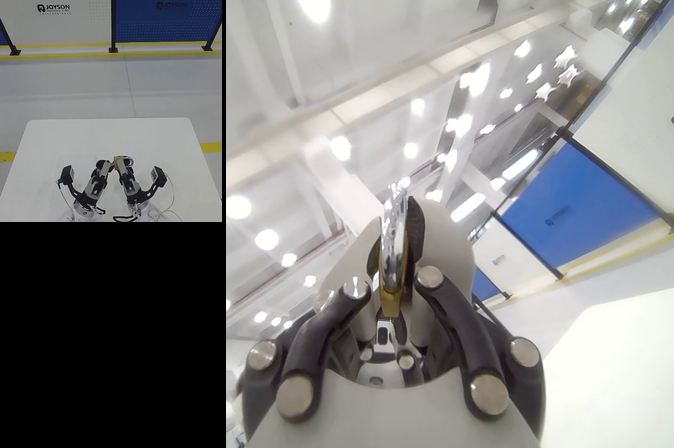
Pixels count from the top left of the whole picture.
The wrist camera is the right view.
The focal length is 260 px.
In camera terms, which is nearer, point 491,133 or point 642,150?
point 642,150

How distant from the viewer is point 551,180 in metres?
2.802

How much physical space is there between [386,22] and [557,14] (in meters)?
4.381

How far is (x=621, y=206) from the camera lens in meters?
2.491

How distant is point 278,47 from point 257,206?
105.33 inches

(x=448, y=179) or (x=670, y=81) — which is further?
(x=448, y=179)

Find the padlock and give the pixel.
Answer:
[389, 276]

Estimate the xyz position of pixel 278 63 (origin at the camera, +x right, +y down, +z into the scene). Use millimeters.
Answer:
(-2464, -2350, 3247)

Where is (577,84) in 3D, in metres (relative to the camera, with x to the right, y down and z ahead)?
(3.344, -3.650, 7.153)

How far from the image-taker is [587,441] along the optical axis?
0.353m

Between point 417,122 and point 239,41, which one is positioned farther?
point 417,122

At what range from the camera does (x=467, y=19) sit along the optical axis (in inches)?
199.70

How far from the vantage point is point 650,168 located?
2.130 m

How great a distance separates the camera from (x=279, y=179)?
4.131 metres

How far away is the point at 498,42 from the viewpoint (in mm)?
5396

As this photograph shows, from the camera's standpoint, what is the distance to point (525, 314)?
11.110 feet

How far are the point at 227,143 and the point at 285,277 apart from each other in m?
3.651

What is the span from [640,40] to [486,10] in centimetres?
488.8
